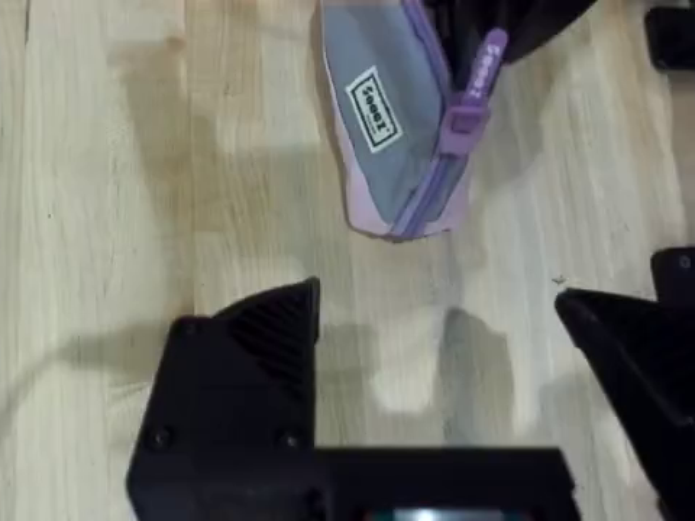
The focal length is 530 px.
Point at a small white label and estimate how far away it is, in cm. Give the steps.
Position in the image: (378, 123)
Edge pixels: (359, 76), (388, 145)
Apparent size = √((388 - 359)² + (145 - 76)²) = 75 px
Actual size ≈ 4.0 cm
Depth = focal length × actual size / apparent size = 530 × 4.0 / 75 = 28.3 cm
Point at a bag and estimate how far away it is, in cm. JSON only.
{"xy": [410, 96], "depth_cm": 25.5}
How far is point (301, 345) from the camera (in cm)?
16.4
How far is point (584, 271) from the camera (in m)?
0.334
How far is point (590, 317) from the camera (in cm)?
18.3
